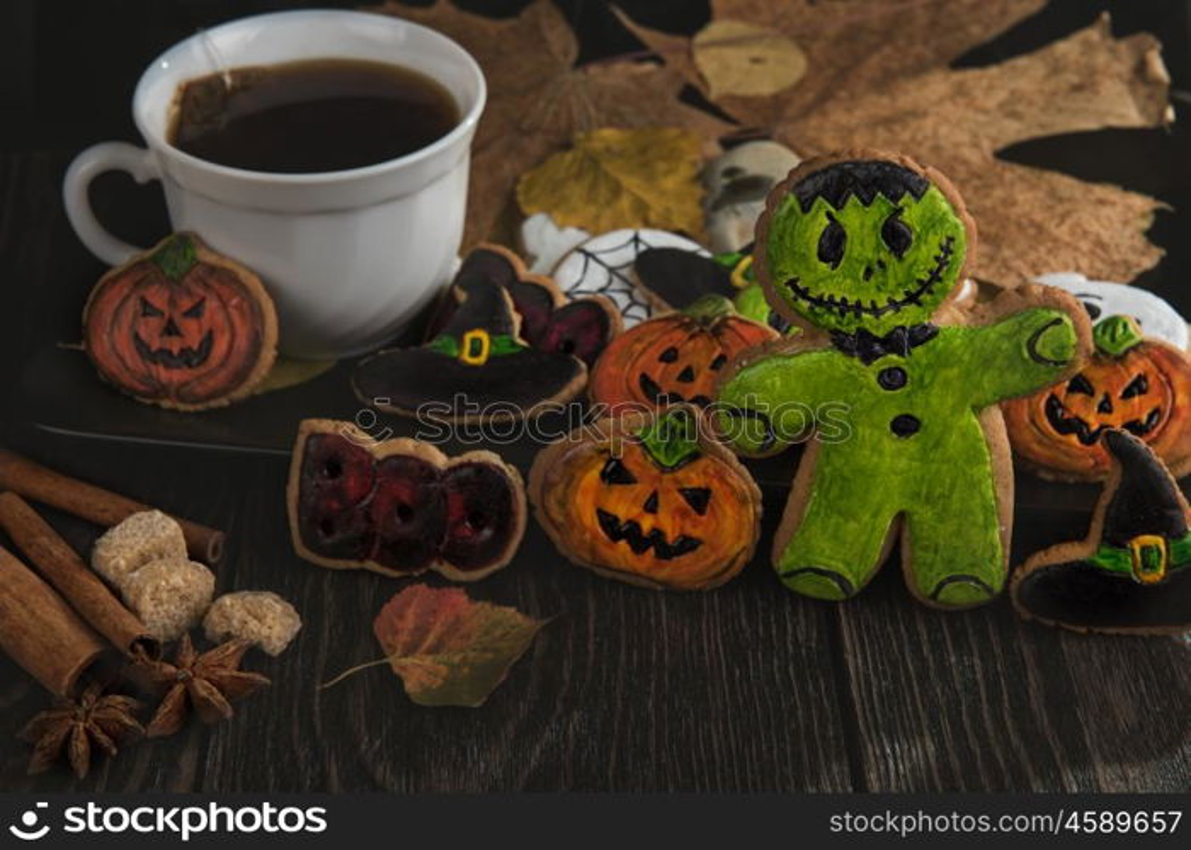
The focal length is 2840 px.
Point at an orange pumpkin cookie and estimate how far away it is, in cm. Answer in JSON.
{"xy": [649, 502], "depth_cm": 76.4}
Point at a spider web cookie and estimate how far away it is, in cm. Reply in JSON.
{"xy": [616, 267], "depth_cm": 85.5}
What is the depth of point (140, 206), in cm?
89.9
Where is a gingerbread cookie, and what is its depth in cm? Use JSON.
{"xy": [890, 383], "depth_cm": 74.5}
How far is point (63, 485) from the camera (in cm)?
80.4
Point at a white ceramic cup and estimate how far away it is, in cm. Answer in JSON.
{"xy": [308, 218], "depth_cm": 79.2}
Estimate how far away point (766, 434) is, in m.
0.754
